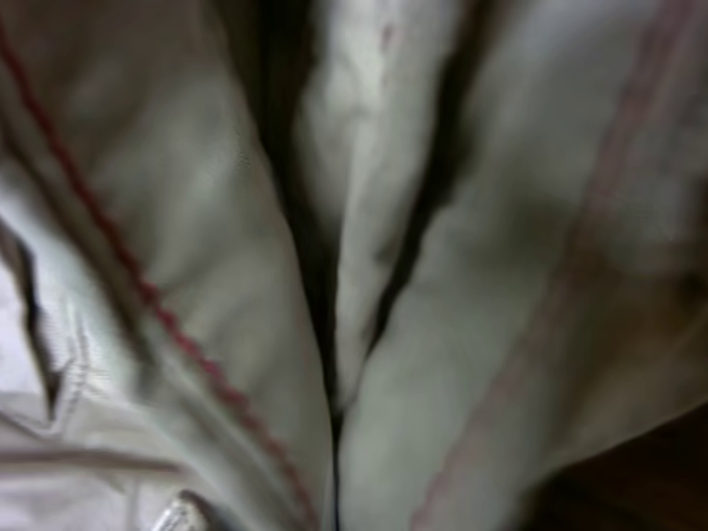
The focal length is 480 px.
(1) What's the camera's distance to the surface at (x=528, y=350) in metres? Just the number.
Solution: 0.077
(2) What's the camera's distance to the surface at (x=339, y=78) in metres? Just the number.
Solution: 0.080
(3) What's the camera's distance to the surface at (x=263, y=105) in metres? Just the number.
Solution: 0.088
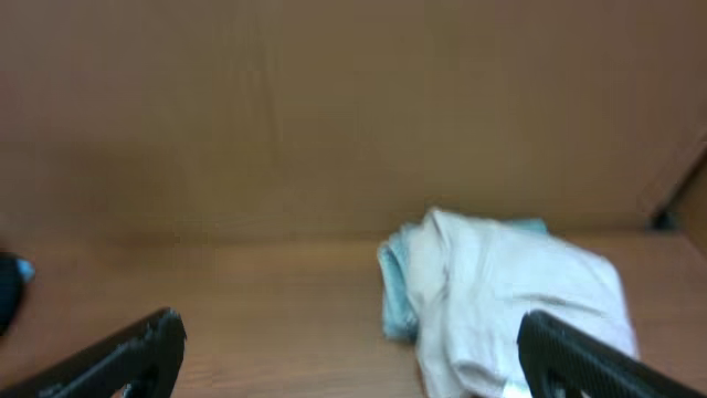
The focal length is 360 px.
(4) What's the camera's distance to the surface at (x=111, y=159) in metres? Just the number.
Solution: 0.557
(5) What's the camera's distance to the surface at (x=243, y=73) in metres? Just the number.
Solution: 0.460
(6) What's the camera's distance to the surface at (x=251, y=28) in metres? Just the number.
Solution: 0.422
